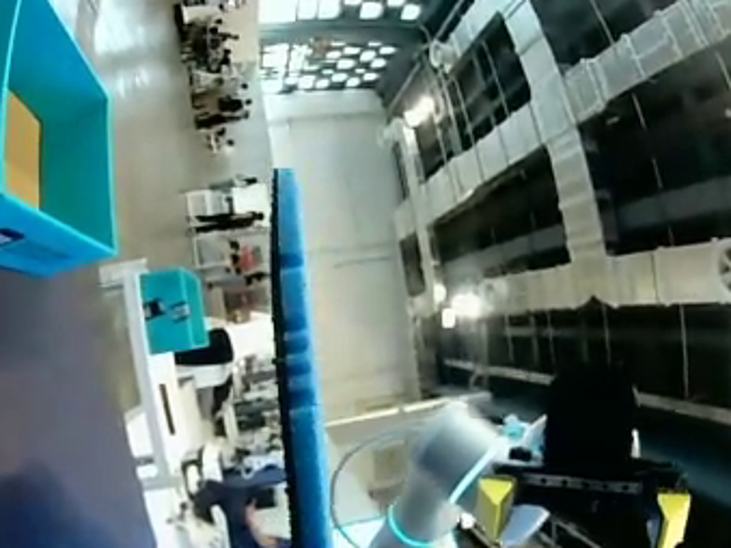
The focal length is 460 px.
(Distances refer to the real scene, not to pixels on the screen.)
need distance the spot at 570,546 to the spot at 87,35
Around 8.83 m.
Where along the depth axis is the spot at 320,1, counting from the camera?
8.00 m from the camera.
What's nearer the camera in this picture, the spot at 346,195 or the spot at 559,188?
The nearer one is the spot at 559,188.
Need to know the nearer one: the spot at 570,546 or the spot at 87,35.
Looks like the spot at 87,35.
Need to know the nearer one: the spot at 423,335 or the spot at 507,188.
That's the spot at 507,188.
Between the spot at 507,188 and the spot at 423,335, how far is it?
My estimate is 3.41 m.
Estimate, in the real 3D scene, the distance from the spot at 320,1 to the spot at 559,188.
5.79 m or so.
